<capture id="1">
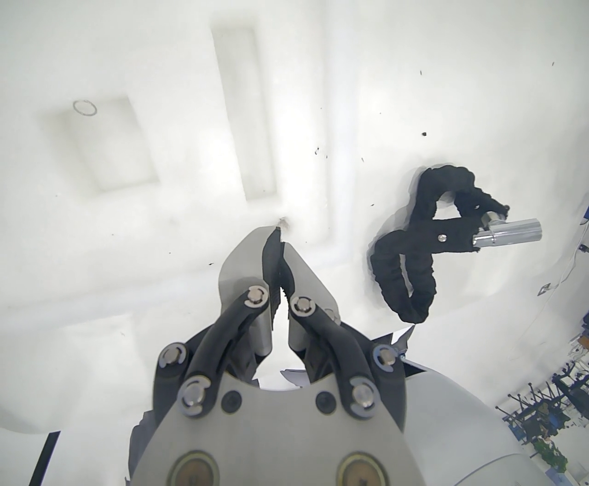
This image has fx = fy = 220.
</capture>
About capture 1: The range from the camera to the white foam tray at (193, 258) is 20 cm.
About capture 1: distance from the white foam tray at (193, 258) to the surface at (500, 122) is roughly 33 cm
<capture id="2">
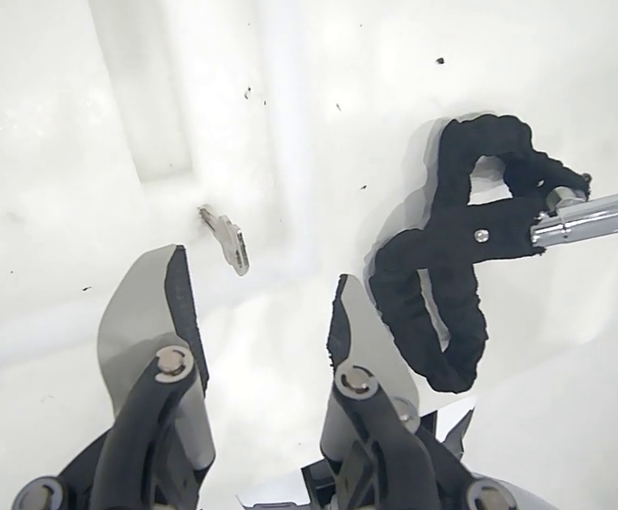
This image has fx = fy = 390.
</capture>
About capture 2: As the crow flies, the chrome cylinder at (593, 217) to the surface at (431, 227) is 8 cm.
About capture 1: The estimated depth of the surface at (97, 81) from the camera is 12 cm.
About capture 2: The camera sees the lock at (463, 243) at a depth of 22 cm.
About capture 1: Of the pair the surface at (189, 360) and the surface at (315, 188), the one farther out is the surface at (315, 188).
